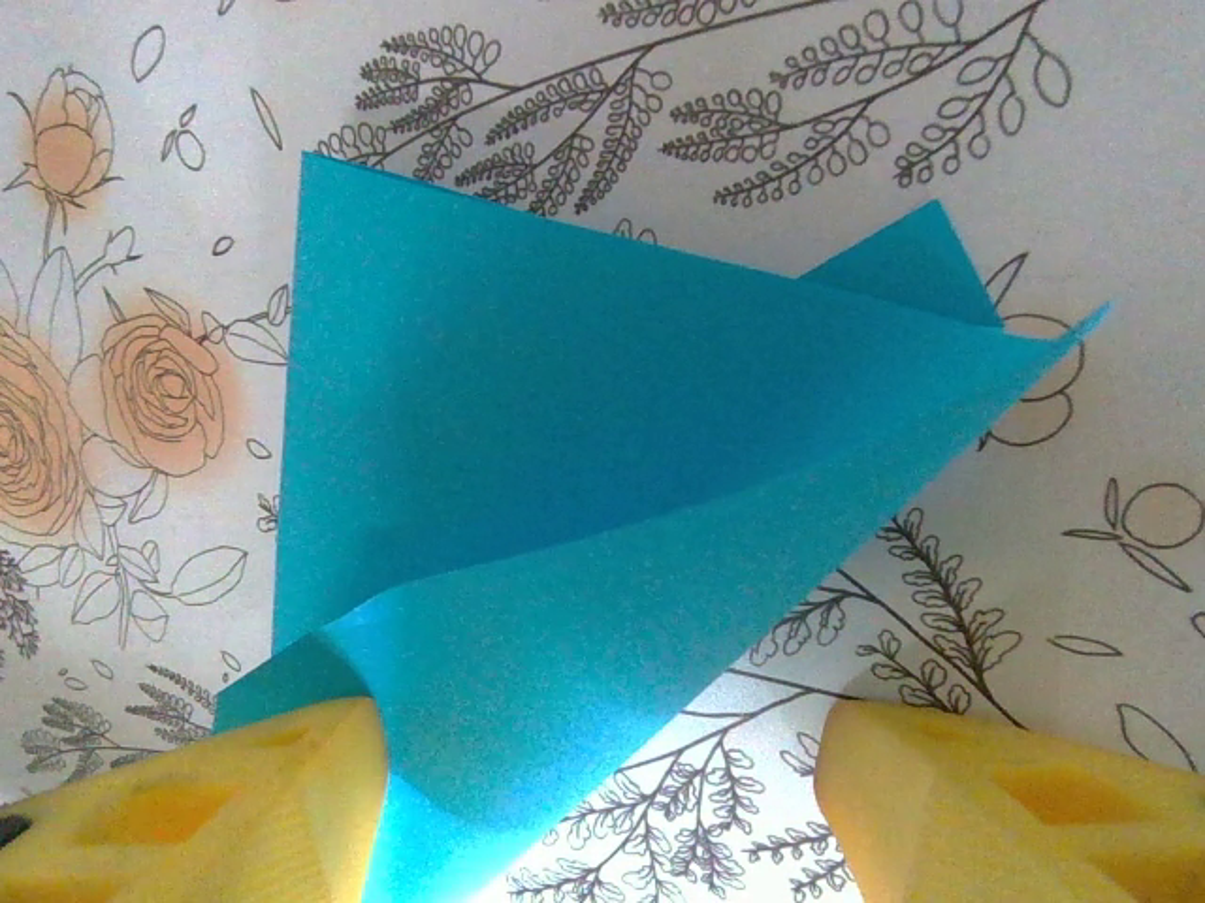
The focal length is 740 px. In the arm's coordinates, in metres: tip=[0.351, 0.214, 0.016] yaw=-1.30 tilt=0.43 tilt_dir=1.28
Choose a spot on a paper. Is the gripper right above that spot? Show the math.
Paper: at (565, 508)
Going straight down, the gripper lands at: (617, 730)
Offset right in the image ≈ -0.006 m
Offset up in the image ≈ 0.030 m
Image right, in the arm's axes = (cos(yaw), sin(yaw)) = (cos(-1.30), sin(-1.30)) = (0.267, -0.964)
Image up, in the arm's axes = (-sin(yaw), cos(yaw)) = (0.964, 0.267)
Move = offset right × image right + offset up × image up = -0.006 × (0.267, -0.964) + 0.030 × (0.964, 0.267) = (0.027, 0.014) m
Target = tip + move = (0.351, 0.214) + (0.027, 0.014) = (0.378, 0.228) m
Length of the move = √(0.027² + 0.014²) = 0.030 m
Lined up (within 0.02 m)? 0.030 ≥ 0.02, so no
